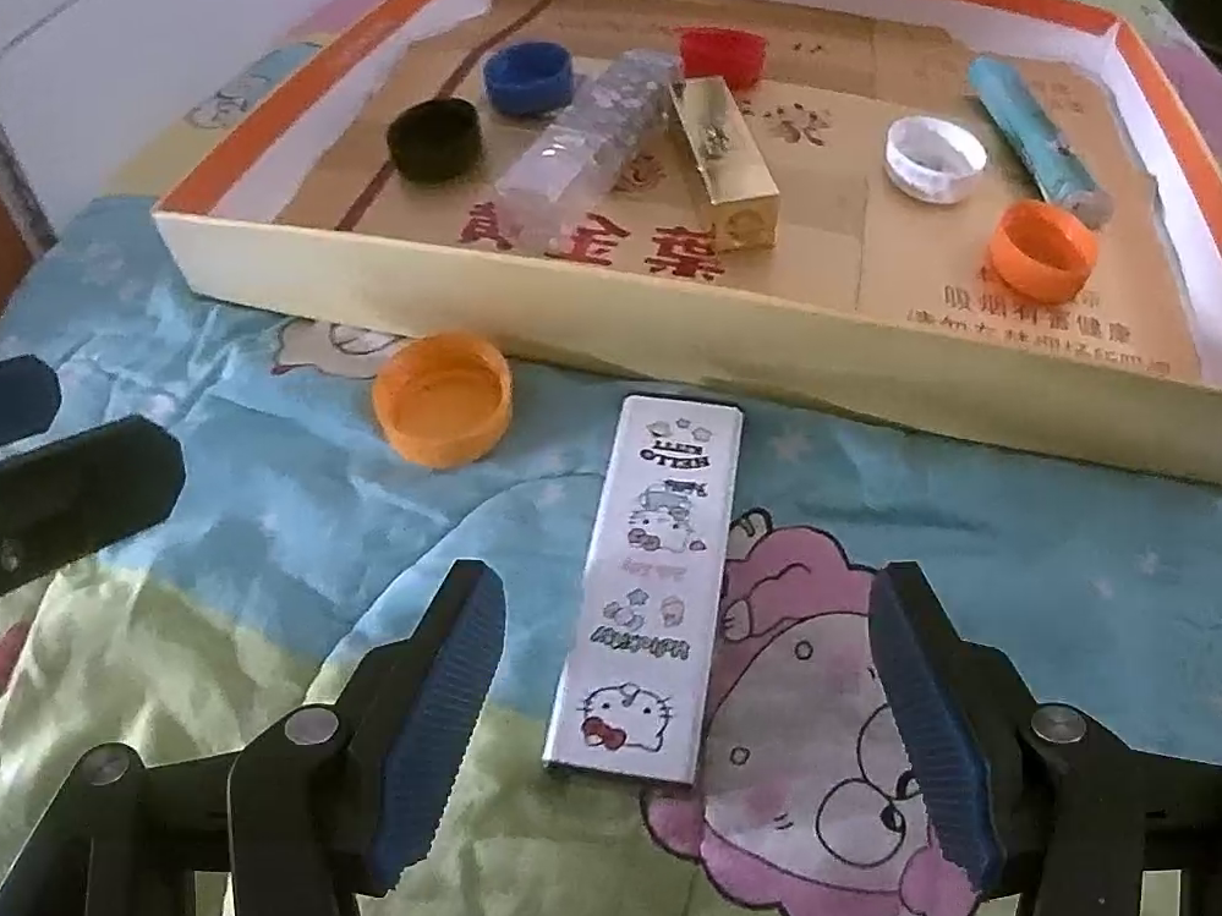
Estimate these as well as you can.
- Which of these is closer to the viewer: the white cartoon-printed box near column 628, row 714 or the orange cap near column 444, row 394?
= white cartoon-printed box
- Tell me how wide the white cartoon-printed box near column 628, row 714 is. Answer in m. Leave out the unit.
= 0.024
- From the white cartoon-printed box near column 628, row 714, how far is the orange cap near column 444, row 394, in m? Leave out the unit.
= 0.082
